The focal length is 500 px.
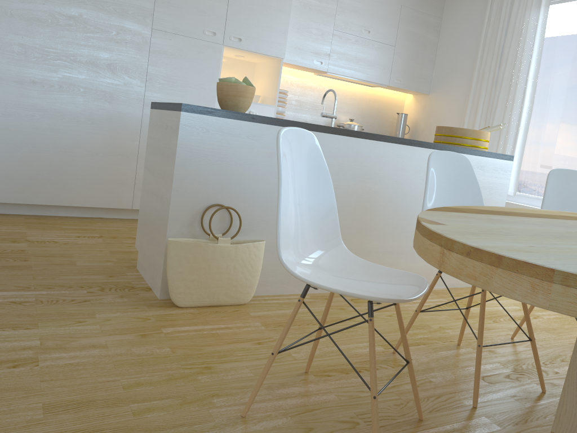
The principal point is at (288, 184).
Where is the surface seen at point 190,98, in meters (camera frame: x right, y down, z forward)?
(-0.82, -0.72, 4.17)

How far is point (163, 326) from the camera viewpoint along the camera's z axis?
2114mm

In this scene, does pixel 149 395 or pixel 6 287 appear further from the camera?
pixel 6 287

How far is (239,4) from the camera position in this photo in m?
4.24

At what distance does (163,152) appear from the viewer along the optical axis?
8.33ft

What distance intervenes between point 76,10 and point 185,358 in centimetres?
288

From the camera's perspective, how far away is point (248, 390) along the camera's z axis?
5.53ft

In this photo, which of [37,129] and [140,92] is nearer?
[37,129]

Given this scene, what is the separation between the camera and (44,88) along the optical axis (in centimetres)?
364

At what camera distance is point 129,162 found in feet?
13.2

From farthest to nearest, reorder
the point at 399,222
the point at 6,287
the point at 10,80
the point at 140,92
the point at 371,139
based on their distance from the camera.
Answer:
the point at 140,92, the point at 10,80, the point at 399,222, the point at 371,139, the point at 6,287

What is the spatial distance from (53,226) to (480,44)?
424cm

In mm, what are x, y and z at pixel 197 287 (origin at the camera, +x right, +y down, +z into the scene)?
(-429, 481, 2349)

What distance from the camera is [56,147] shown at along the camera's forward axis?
12.2 feet

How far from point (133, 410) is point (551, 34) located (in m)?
4.65

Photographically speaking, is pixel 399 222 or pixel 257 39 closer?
pixel 399 222

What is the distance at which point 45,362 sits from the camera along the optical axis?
1684 mm

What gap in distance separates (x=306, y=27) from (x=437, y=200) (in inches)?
122

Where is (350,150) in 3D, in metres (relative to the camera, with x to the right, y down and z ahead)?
(0.35, -0.20, 2.82)

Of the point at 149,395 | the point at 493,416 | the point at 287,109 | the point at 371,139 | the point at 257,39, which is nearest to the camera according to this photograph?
the point at 149,395

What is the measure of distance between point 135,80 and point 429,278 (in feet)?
8.70

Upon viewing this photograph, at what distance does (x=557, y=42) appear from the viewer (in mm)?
4480

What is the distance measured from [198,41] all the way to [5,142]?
165 cm
